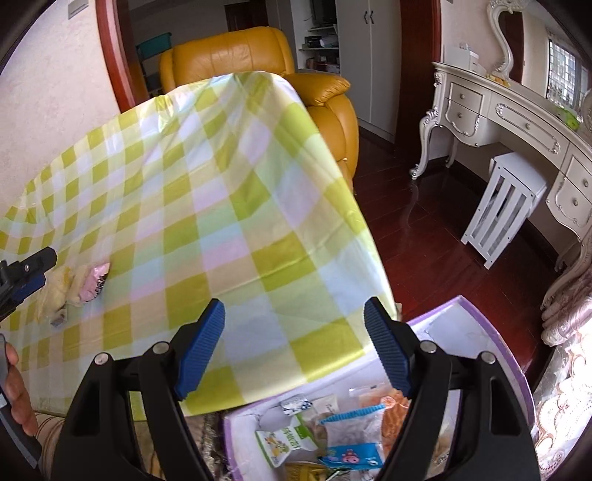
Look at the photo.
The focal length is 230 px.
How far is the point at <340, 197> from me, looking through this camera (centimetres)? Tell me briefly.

21.1 centimetres from the camera.

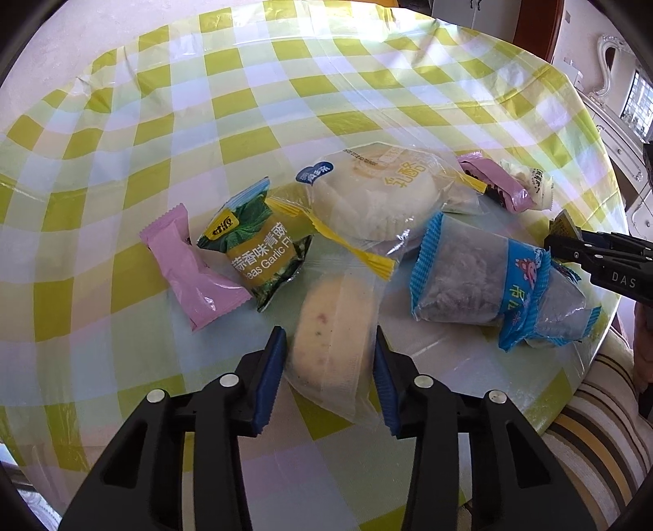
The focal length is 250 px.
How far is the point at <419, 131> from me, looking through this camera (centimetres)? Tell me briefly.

23.9 centimetres from the camera.

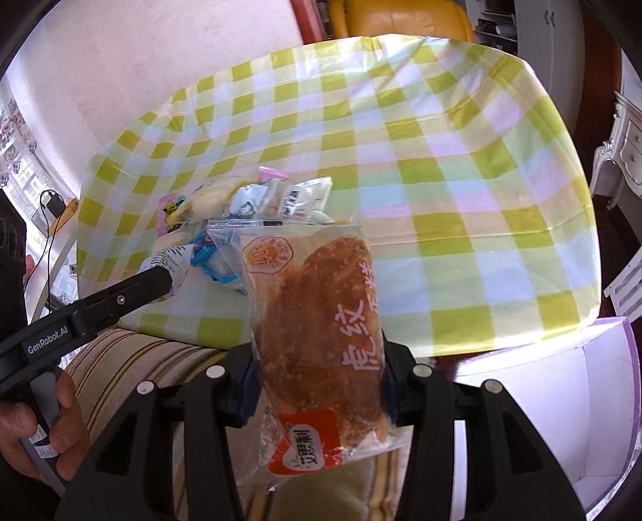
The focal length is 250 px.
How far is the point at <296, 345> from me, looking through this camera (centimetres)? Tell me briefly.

8.2 centimetres from the camera.

